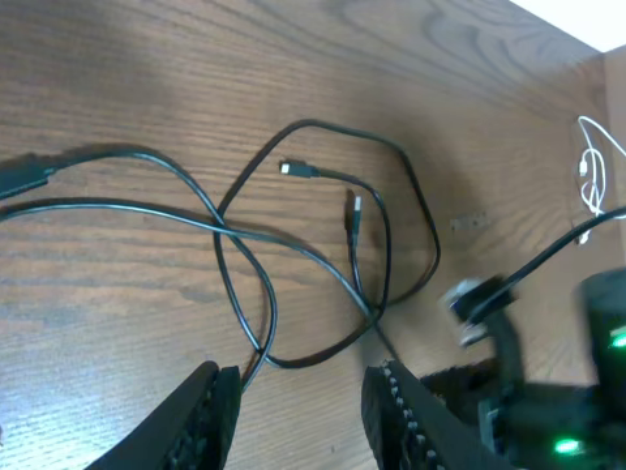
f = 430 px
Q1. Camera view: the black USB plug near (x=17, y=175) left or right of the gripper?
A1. Easy: left.

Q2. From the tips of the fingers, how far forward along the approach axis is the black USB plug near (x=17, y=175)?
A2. The black USB plug near (x=17, y=175): 0.15 meters.

